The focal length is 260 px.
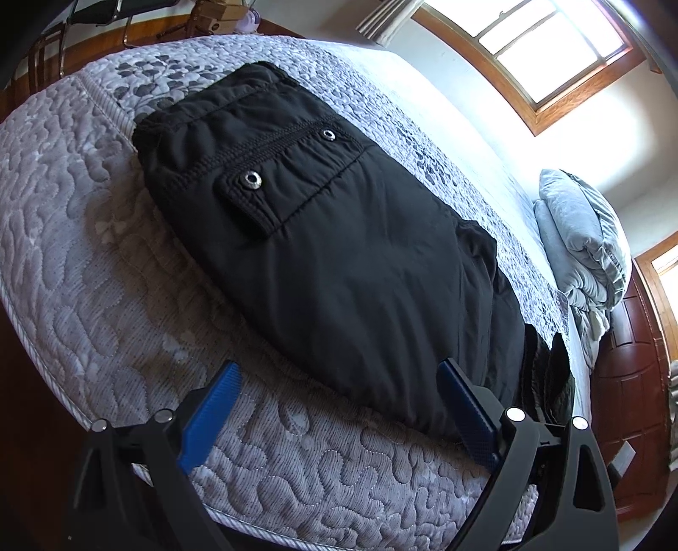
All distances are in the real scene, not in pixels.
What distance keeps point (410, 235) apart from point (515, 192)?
1.245 metres

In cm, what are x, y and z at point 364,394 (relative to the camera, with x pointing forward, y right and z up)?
(13.8, 1.5, -6.1)

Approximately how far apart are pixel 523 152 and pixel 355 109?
196.2 centimetres

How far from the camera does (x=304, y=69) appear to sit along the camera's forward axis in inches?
13.88

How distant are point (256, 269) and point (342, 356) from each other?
2.40 inches

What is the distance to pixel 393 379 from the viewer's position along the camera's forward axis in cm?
14.7

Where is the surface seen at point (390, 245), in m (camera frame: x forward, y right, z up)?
(0.185, 0.037, 0.031)

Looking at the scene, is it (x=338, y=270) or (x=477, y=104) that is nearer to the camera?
(x=338, y=270)

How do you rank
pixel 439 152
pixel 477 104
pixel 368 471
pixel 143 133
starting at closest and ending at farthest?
pixel 143 133 → pixel 368 471 → pixel 439 152 → pixel 477 104

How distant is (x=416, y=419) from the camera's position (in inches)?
6.18

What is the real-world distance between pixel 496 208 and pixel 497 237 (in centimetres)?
23.5

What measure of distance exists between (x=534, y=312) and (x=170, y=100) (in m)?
0.773

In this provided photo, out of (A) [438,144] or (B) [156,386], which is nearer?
(B) [156,386]

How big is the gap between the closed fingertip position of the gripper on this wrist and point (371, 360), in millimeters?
21

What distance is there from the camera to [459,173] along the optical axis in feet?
1.955

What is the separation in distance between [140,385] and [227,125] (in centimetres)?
16.0

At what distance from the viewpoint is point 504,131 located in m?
1.433

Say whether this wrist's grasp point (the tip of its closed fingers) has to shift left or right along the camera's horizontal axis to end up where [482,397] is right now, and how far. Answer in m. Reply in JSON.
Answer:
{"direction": "right", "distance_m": 0.053}

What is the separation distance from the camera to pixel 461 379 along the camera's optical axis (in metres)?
0.090

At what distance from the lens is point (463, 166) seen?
667mm

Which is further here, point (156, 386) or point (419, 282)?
point (419, 282)

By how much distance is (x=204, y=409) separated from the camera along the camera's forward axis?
0.075 m

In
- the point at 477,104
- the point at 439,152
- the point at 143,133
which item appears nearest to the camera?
the point at 143,133

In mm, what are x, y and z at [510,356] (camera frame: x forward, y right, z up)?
(247, 201, -80)

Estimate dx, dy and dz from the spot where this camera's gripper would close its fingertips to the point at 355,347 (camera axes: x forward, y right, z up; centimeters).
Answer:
(0.4, 0.9, 0.3)

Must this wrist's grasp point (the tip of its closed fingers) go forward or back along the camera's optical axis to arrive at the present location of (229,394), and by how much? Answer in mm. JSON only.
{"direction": "back", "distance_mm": 33}

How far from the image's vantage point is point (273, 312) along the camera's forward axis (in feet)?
0.383
